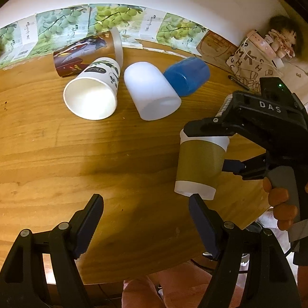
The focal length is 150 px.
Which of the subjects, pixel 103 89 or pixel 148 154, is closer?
pixel 103 89

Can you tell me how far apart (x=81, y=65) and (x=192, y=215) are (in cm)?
25.9

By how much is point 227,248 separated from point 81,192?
0.163m

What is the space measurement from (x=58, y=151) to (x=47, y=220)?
0.304 ft

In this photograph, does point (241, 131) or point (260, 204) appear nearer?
point (241, 131)

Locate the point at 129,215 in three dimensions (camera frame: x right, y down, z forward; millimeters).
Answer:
(-30, 76, 168)

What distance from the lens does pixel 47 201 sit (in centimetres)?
13.7

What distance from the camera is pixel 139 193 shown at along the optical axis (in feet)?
0.598

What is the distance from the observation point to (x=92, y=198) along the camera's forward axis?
4.00 inches

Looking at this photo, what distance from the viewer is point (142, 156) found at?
201 mm

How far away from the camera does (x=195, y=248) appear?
0.583ft

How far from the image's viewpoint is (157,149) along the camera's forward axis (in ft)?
0.699

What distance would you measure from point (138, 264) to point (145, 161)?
0.464ft

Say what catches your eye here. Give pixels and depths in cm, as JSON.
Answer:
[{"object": "round wooden table", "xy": [49, 154], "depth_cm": 15.8}, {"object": "panda cup", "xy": [92, 92], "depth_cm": 15.9}]

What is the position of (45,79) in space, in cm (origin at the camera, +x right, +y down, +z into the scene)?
(-20.2, -14.4, 19.1)

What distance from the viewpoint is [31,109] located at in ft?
0.545

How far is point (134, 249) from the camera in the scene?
0.153 meters

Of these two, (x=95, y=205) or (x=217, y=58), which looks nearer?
(x=95, y=205)
